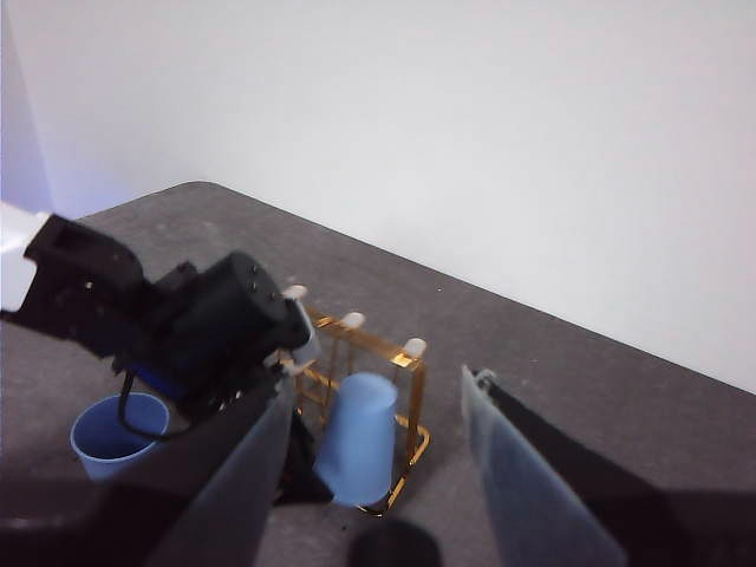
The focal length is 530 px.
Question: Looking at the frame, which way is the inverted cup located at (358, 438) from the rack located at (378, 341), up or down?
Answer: down

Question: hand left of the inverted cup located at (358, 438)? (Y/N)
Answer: N

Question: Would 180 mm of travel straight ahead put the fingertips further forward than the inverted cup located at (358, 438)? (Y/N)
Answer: N

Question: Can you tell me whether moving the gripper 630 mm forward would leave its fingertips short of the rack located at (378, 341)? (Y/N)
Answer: N

